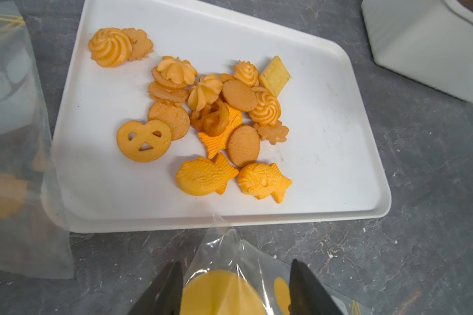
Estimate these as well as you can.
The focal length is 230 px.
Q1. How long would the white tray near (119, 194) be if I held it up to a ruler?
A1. Approx. 39.3 cm.

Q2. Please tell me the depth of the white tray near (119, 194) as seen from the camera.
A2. Approx. 19.8 cm.

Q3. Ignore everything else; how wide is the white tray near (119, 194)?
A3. Approx. 26.1 cm.

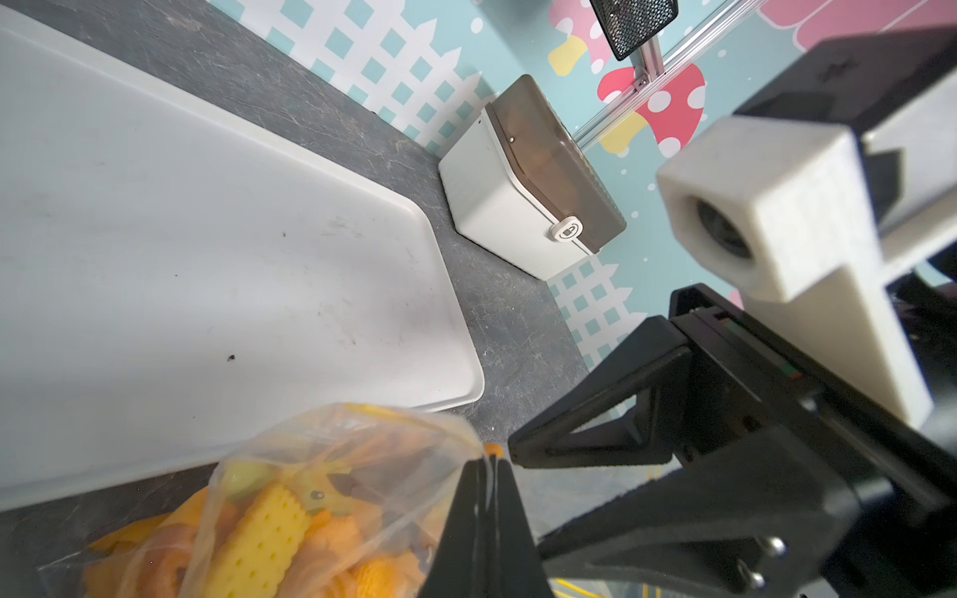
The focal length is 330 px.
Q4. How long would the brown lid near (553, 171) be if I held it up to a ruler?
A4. Approx. 32.9 cm.

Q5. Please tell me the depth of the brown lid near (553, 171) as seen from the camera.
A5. Approx. 49.6 cm.

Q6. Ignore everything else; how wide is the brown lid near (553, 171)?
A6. Approx. 9.1 cm.

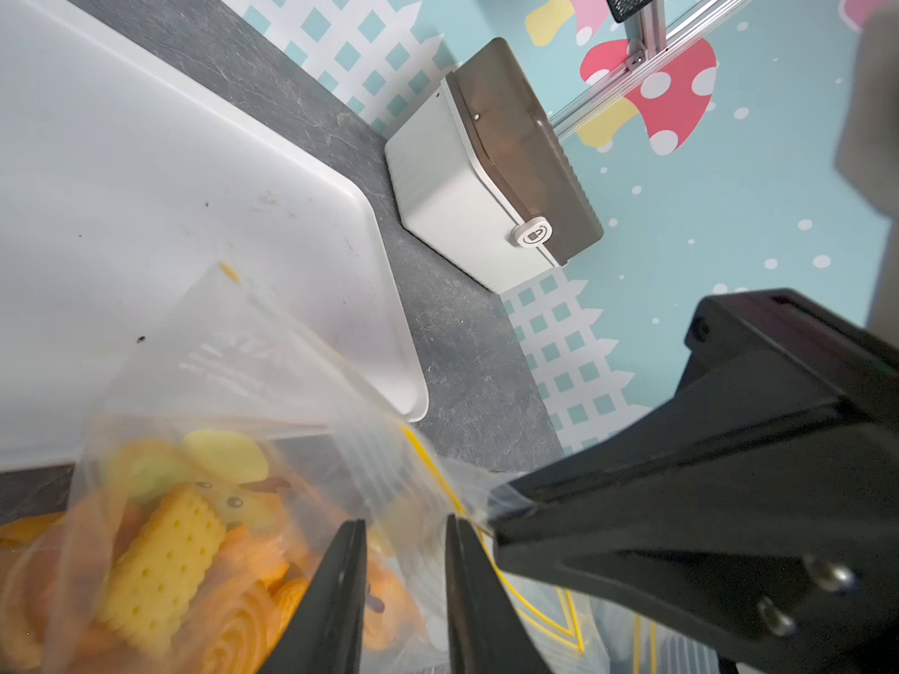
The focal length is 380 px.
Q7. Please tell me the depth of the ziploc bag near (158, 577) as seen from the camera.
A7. Approx. 13.3 cm.

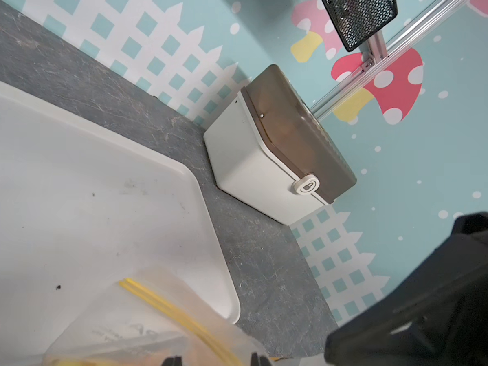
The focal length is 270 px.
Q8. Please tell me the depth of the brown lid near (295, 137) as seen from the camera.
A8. Approx. 50.5 cm.

